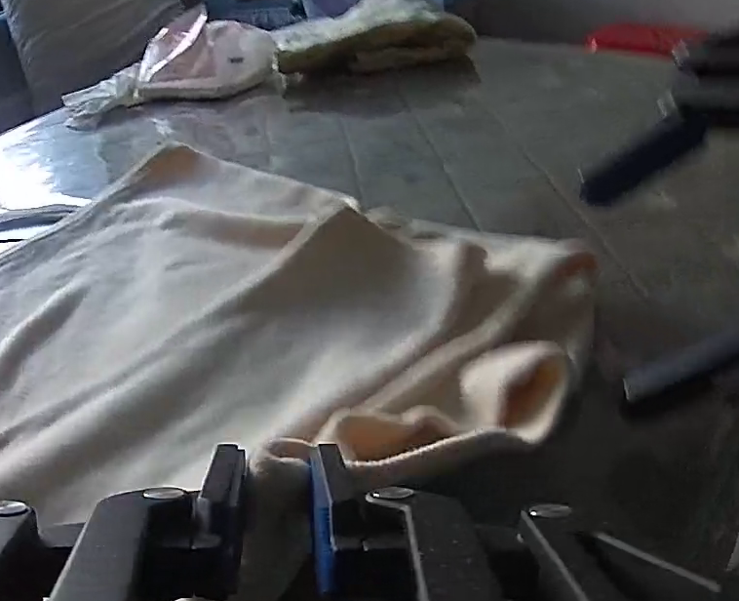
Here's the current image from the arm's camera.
Q: Check whether pixel x=675, y=472 lies at a greater depth than pixel x=103, y=380.
[1] No [2] Yes
A: [1]
Q: I need the actual distance from pixel x=103, y=380 to pixel x=319, y=140, not the on-screen one.
[1] 14 centimeters [2] 29 centimeters
A: [2]
Q: Camera distance of pixel x=80, y=436?
[1] 8 centimeters [2] 22 centimeters [3] 5 centimeters [4] 13 centimeters
A: [2]
